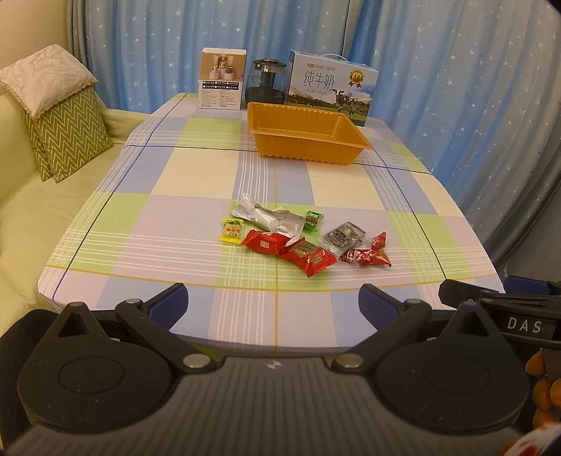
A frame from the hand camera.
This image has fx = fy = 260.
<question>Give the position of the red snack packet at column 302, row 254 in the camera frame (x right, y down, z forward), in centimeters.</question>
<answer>(3.7, 4.1, 33.4)</answer>
